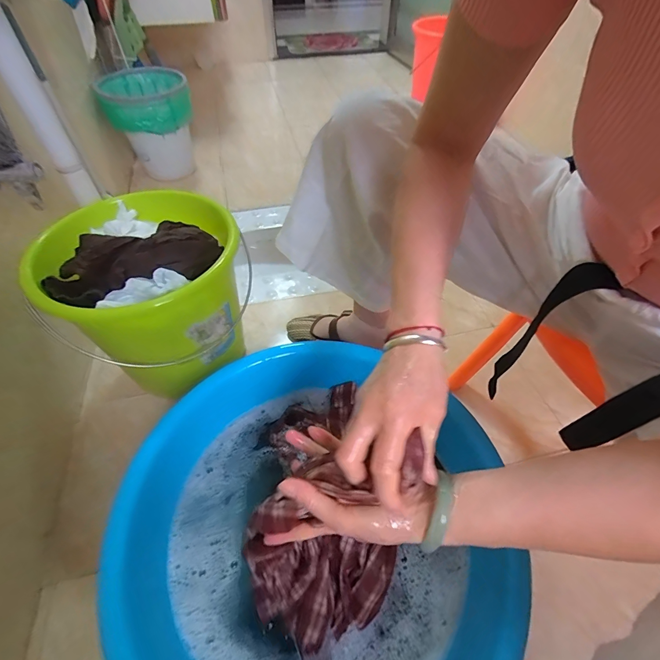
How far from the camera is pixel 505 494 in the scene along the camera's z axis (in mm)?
271

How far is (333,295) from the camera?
3.001ft

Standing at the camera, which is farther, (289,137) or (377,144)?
(289,137)

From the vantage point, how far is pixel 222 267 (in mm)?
526

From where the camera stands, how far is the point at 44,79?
0.74 m

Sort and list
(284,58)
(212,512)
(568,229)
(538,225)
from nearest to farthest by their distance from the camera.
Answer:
(568,229), (538,225), (212,512), (284,58)

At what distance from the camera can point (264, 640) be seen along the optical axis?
43.3 centimetres

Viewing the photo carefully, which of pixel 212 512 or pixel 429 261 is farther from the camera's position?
pixel 212 512

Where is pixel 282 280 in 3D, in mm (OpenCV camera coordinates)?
(-129, -135, 943)

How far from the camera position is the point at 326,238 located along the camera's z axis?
58.1cm

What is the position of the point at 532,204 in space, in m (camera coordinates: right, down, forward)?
(0.240, -0.148, 0.412)

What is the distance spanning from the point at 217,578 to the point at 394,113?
0.63m

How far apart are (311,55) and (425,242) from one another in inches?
94.85

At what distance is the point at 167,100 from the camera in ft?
3.40

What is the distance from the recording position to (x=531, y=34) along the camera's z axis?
0.824 feet

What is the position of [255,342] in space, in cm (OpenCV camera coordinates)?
(-17.1, 2.9, 80.1)

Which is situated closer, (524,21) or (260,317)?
(524,21)

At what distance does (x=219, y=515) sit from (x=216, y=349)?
10.53 inches

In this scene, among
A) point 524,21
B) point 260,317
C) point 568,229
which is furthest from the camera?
point 260,317

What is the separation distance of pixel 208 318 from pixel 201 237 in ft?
0.45

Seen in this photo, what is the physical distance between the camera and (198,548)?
0.48 meters

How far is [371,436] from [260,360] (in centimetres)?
32.8

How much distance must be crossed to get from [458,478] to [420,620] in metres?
0.27
